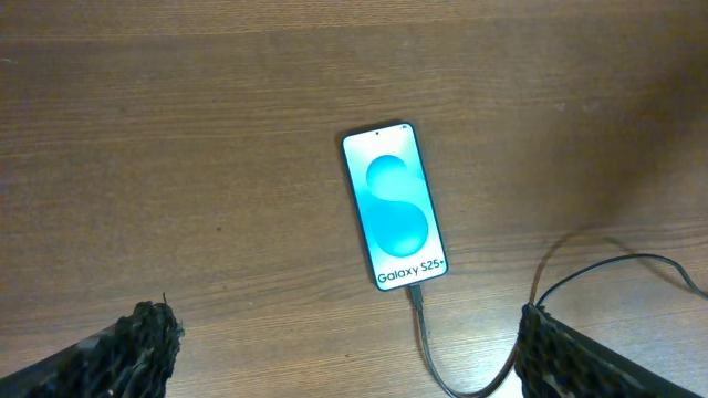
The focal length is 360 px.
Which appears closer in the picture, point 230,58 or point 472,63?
point 230,58

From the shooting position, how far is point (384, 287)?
13.93 inches

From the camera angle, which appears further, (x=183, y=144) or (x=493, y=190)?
(x=493, y=190)

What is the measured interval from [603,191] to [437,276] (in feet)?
0.701

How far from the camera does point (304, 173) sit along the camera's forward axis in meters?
0.358

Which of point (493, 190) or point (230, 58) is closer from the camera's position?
point (230, 58)

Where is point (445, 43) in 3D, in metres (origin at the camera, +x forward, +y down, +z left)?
(0.383, -0.167, -0.097)

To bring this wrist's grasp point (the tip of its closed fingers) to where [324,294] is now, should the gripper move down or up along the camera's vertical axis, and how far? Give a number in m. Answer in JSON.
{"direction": "down", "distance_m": 0.060}

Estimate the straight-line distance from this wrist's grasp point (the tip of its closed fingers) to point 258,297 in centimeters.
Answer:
27.4

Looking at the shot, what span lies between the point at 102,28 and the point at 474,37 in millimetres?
376

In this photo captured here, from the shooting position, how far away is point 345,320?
13.98 inches

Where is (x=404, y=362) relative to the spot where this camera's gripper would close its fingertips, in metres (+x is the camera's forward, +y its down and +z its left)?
(0.264, 0.129, -0.051)

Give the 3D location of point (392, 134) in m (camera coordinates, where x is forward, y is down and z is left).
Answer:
(0.360, -0.065, -0.038)

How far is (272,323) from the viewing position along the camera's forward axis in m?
0.347

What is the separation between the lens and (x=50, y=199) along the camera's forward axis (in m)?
0.330

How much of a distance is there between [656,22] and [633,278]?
0.974 ft

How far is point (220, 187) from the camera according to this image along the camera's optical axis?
1.142 ft

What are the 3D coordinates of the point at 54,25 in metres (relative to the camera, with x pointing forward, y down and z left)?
(0.338, -0.165, 0.285)

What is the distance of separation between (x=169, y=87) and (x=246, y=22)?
0.100 m

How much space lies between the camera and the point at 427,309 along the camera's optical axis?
0.365 meters

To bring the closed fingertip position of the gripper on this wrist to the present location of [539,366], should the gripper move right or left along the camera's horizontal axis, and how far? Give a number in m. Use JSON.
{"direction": "right", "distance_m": 0.043}

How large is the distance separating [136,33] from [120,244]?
205 mm

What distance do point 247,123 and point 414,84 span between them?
0.176 m

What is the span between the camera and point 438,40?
0.382 meters

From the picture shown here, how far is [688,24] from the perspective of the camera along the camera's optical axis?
419 millimetres
